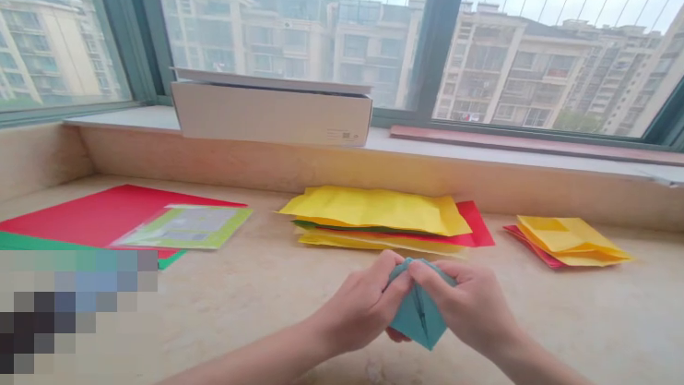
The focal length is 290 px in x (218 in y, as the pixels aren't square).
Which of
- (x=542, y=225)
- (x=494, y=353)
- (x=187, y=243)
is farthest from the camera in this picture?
(x=542, y=225)

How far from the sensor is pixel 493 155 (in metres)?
0.61

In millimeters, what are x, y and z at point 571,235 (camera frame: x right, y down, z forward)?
(454, 112, 529)

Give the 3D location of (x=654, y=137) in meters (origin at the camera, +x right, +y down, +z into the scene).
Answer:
(0.959, -0.224, 0.773)

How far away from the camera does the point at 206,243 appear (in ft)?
1.64

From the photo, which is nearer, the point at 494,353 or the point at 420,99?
the point at 494,353

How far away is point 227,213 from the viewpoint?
60.2 cm

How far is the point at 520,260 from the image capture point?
1.571 feet

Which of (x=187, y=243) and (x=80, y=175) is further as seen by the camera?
(x=80, y=175)

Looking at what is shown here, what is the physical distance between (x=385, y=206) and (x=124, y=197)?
530 mm

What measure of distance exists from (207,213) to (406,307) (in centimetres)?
45.0

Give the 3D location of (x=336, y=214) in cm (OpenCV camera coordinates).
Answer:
(-0.6, 4.9, 50.9)

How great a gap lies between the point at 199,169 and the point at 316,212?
35.8 cm

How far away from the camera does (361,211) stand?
524 mm

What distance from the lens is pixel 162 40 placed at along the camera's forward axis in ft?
2.59

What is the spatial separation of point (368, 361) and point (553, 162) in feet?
1.98

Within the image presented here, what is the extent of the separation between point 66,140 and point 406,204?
0.73 metres

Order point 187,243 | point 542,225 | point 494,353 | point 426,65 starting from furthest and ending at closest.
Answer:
point 426,65, point 542,225, point 187,243, point 494,353

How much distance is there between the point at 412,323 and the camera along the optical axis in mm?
283

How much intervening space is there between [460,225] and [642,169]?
48.0 centimetres

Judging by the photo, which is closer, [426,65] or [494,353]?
[494,353]

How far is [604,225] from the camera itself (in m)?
0.60

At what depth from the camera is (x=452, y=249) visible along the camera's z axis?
46.1 cm
